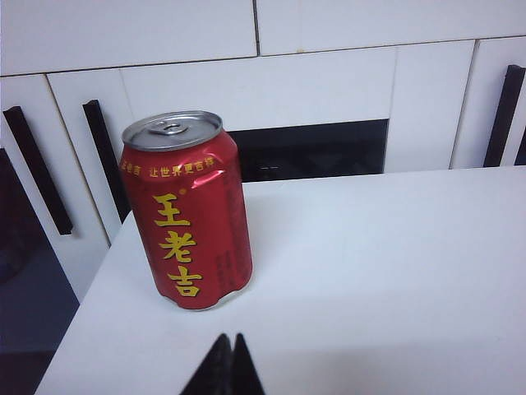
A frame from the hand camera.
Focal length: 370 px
### How wide is the red metal can, so I know how far to open the claw?
about 6 cm

### I need the length of the red metal can.
about 12 cm

### The red metal can — depth?
about 20 cm

